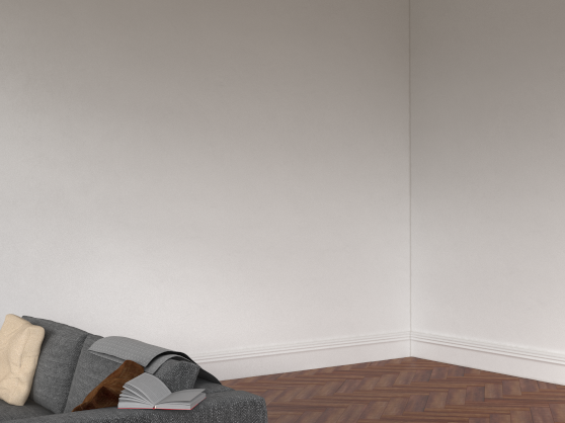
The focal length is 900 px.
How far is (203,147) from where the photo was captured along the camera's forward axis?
24.0ft

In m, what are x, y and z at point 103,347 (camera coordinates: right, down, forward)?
(-0.82, 0.63, 4.10)

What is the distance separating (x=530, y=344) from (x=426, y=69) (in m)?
2.67

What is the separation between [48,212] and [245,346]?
2004 millimetres

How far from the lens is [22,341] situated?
4.70m

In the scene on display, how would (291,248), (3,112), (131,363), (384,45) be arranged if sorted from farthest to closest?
1. (384,45)
2. (291,248)
3. (3,112)
4. (131,363)

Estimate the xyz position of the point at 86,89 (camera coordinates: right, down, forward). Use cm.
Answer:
(-146, -90, 681)

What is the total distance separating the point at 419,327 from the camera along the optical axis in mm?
8340

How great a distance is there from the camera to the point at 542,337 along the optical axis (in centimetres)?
709

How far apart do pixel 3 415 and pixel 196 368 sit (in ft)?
4.62

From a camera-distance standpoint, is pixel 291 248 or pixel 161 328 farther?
pixel 291 248

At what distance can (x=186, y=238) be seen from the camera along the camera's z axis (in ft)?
23.7

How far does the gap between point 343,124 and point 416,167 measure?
85cm

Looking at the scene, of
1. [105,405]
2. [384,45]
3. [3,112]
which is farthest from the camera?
[384,45]

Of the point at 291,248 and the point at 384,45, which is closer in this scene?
the point at 291,248

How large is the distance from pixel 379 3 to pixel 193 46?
6.35 feet

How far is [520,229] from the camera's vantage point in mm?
7290

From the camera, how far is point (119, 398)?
3.26m

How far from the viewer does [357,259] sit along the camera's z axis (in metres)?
8.12

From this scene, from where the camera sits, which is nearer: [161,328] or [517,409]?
[517,409]

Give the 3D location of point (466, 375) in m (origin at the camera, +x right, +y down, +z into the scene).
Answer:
(1.53, 1.36, 7.35)

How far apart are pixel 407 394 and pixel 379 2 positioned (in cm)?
362

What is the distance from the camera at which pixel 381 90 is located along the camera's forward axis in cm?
828
